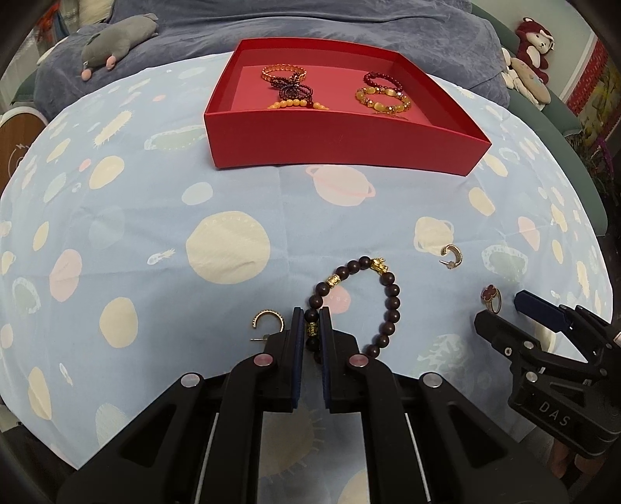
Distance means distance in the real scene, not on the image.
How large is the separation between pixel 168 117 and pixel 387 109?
0.245 m

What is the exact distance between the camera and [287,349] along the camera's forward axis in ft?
0.275

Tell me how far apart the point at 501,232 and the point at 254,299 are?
0.734ft

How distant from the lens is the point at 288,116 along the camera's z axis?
133 mm

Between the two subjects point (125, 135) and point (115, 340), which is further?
point (125, 135)

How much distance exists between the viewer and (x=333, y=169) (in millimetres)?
176

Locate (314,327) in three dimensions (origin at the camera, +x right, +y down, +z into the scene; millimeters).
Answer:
(2, 40, 123)

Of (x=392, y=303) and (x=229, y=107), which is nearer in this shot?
(x=392, y=303)

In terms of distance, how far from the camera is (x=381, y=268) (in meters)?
0.142

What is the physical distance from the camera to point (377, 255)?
14.8 cm

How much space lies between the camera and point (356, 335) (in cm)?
12.5

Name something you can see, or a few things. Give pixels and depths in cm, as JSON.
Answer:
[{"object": "table", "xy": [155, 240], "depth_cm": 13.5}]

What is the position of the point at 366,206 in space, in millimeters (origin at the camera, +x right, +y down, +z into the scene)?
(39, -32, 165)

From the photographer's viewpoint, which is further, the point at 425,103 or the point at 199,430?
the point at 425,103

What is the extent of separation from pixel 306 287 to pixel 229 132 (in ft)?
0.365

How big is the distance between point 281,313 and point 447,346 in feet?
0.350

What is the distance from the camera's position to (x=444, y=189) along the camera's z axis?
185 mm

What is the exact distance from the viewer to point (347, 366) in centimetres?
7.1
